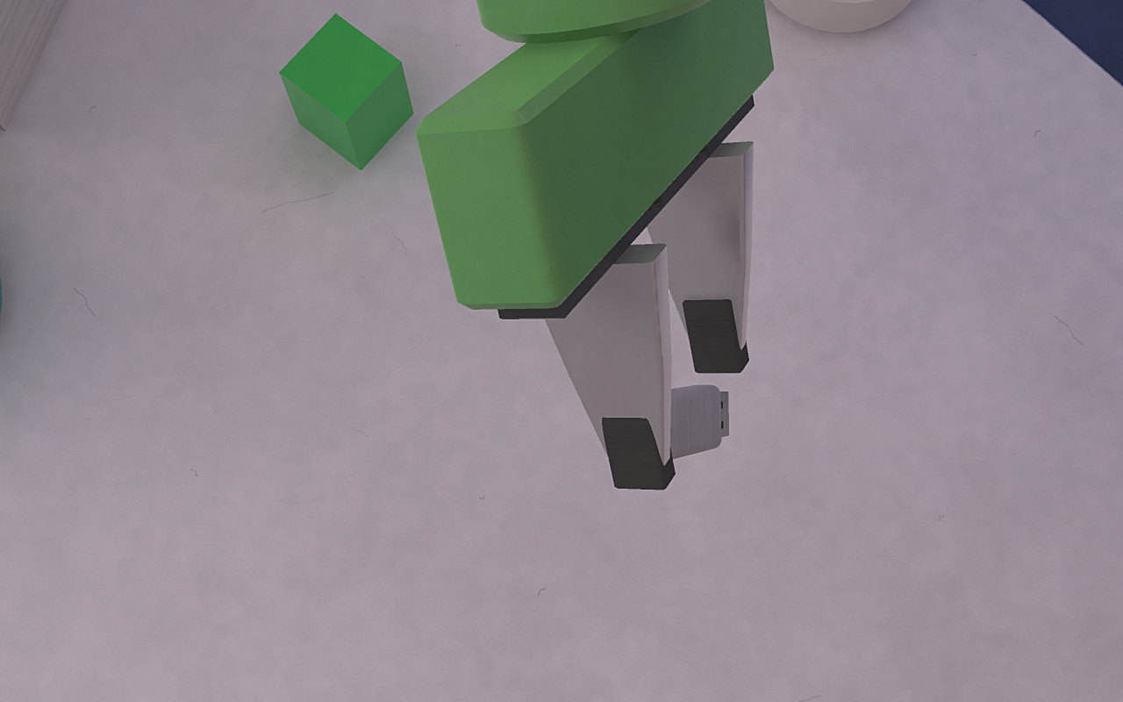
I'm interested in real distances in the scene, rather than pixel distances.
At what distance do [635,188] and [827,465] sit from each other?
370 millimetres

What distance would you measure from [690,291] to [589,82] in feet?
0.356

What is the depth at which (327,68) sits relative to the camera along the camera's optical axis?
70.8 cm

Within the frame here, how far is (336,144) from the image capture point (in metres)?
0.740

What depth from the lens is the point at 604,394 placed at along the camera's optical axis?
37.8 cm

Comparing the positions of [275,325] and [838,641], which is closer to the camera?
[838,641]

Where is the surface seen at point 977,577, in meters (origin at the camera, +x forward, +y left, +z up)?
(0.684, -0.175, -0.095)

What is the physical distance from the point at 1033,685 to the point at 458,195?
1.459 feet

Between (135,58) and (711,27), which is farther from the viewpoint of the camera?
(135,58)

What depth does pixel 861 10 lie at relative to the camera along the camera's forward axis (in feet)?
2.433

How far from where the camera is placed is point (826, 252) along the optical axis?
2.398 feet

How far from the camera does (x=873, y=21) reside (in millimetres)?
755

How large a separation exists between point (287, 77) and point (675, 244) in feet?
1.088

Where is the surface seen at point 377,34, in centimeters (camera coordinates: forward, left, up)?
(76.9, 8.7, 14.9)

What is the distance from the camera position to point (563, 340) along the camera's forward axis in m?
0.373

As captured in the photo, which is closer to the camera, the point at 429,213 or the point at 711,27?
the point at 711,27

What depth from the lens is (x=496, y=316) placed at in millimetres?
724

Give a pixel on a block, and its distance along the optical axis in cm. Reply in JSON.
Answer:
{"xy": [347, 91], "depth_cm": 70.4}
